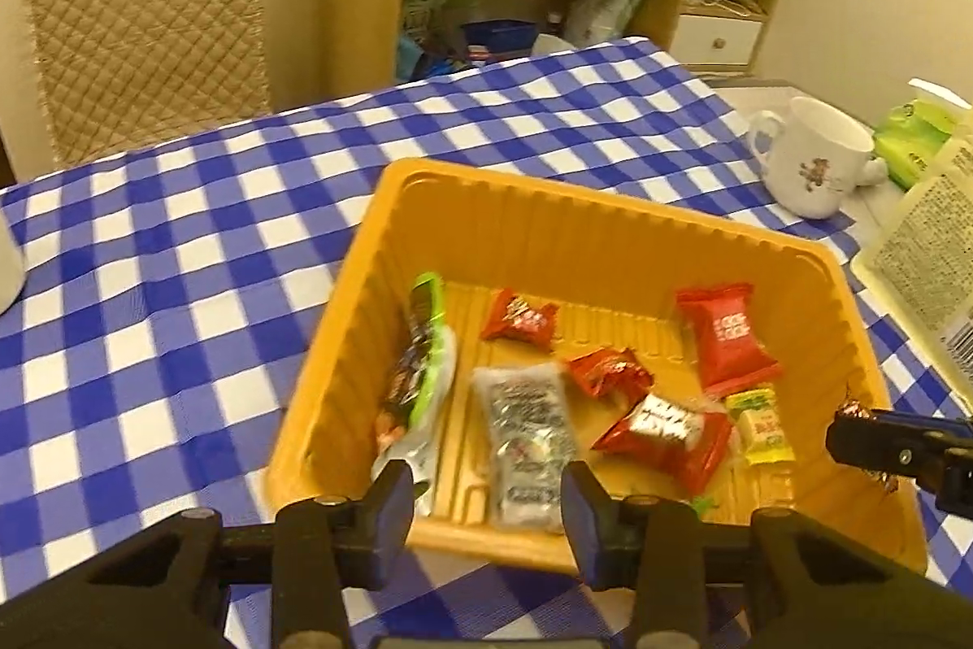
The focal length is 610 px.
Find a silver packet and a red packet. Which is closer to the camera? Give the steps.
Silver packet: at (525, 442), depth: about 26.9 cm
Red packet: at (727, 332), depth: about 32.8 cm
Compare the depths: 26.9 < 32.8
Closer: silver packet
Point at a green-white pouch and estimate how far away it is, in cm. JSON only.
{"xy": [417, 372], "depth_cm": 27.5}
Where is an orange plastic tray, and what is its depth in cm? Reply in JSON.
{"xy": [591, 206], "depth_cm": 32.9}
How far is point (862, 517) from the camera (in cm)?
24.2
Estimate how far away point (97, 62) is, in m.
0.803
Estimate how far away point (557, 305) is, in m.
0.337
